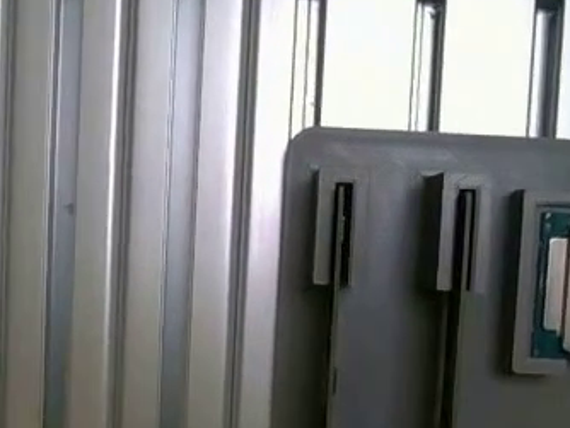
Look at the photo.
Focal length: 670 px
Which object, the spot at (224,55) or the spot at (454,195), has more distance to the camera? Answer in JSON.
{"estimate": "spot at (224,55)"}
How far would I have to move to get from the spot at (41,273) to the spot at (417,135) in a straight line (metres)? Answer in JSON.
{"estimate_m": 0.133}
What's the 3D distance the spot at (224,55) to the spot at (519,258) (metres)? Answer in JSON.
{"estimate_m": 0.116}
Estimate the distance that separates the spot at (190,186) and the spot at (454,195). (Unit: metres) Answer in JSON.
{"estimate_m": 0.087}
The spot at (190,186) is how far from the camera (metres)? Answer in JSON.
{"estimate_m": 0.229}
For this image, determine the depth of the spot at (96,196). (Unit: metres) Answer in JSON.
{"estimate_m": 0.226}
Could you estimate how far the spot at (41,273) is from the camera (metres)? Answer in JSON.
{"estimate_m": 0.224}
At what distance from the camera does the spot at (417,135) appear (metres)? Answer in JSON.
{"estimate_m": 0.223}
